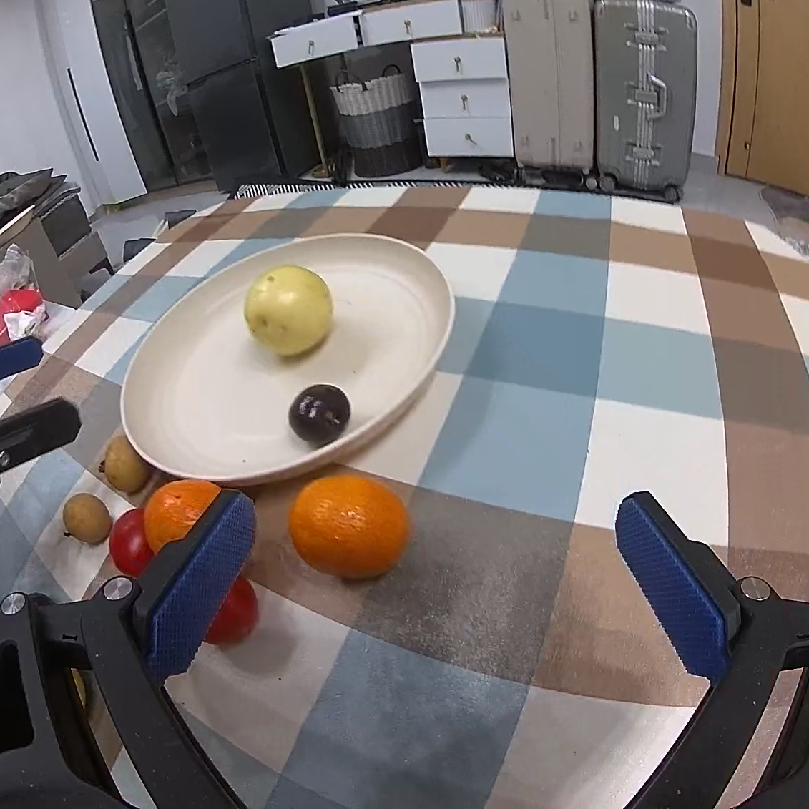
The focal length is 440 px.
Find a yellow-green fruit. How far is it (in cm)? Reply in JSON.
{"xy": [290, 300], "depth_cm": 21.7}
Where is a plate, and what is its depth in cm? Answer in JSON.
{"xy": [207, 400], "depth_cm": 23.2}
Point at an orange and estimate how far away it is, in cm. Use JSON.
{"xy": [350, 526], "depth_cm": 13.3}
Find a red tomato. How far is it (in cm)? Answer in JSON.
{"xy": [234, 619], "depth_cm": 12.5}
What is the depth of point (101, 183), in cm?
242.2
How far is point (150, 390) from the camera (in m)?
0.228
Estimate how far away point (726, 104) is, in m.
1.377
